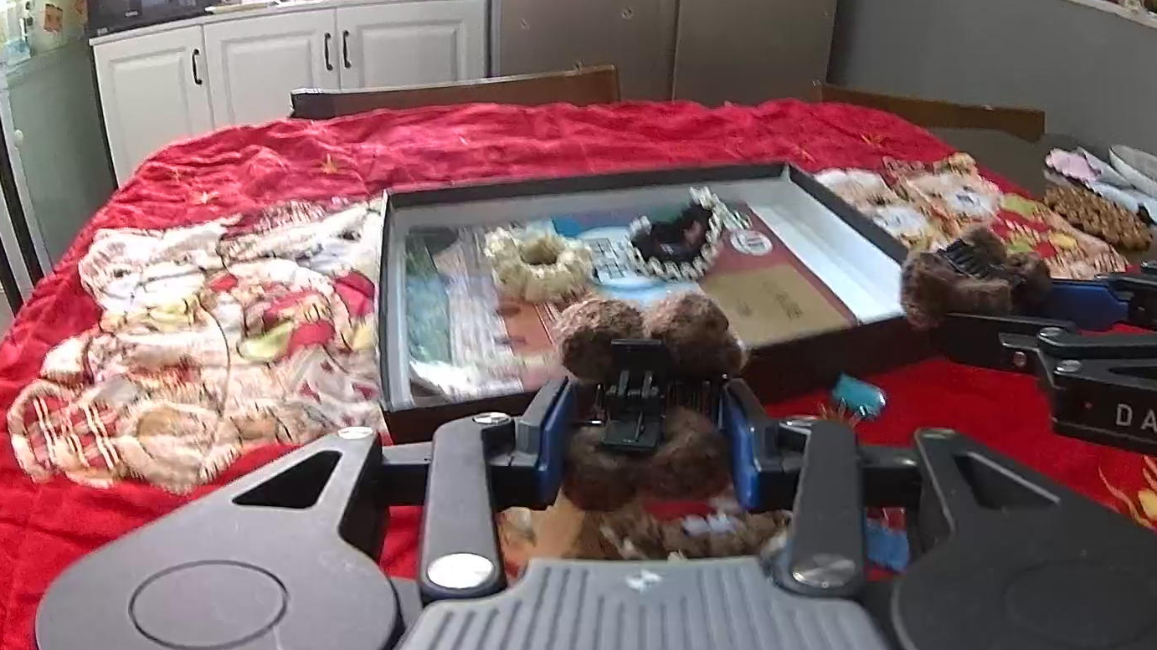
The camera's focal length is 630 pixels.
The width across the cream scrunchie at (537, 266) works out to 61 mm.
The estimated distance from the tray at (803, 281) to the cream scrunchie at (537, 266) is 172 mm.
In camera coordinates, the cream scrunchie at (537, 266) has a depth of 365 mm.
